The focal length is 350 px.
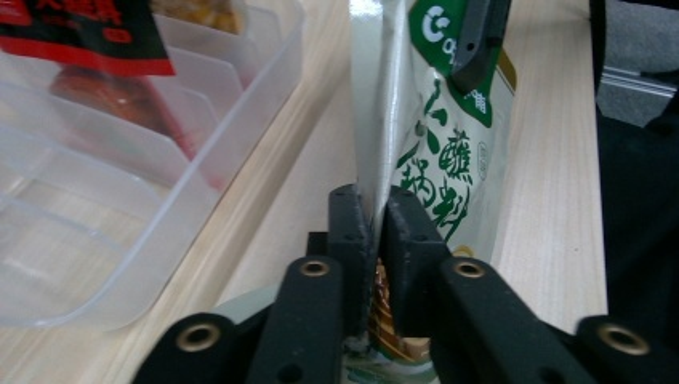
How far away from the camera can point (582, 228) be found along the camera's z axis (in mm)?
198

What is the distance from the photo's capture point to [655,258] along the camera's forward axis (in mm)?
236

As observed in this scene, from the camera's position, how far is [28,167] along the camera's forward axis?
0.219 m

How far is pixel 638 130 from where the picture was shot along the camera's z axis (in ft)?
0.962

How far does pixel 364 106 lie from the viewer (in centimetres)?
9.7

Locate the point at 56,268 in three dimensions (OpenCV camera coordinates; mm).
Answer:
(-158, 42, 192)

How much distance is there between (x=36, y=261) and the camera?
0.636ft

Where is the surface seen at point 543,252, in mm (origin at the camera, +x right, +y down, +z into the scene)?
(113, 33, 192)

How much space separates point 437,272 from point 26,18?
0.191 metres

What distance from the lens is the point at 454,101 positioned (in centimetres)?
12.1

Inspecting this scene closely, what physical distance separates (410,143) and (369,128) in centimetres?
2.1

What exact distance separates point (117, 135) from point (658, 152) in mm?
379

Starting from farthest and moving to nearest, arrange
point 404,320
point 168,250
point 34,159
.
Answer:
point 34,159
point 168,250
point 404,320

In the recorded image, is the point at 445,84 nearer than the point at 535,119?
Yes

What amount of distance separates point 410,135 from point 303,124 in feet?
0.477

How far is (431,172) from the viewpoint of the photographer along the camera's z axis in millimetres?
116

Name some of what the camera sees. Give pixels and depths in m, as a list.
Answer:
- pouch (431, 144): 0.115 m

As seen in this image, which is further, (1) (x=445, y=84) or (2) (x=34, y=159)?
(2) (x=34, y=159)
